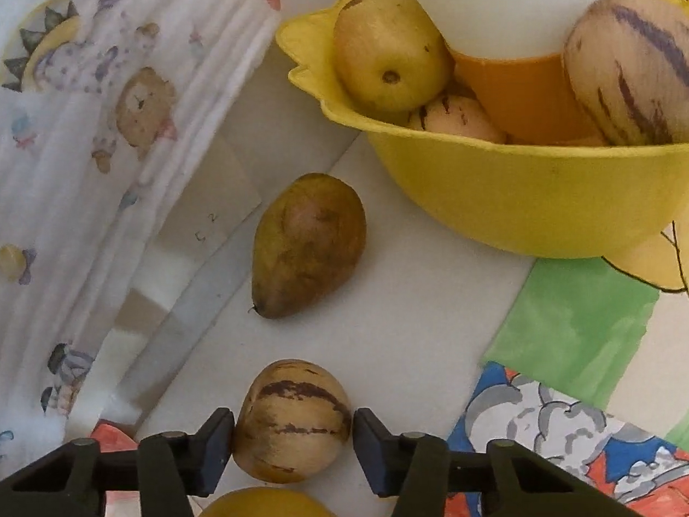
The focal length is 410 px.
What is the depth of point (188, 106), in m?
0.144
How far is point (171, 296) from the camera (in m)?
0.208
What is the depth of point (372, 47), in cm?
13.5
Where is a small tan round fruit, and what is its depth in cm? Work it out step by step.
Location: (296, 417)
Endpoints: (275, 483), (314, 364)
Size in pixels = √((314 − 275)² + (483 − 364)²) = 125 px
Physical size ≈ 4.2 cm
Distance from the camera = focal length × physical size / size in pixels = 410 × 4.2 / 125 = 13.8 cm
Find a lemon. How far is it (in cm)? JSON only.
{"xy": [260, 506], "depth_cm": 12.3}
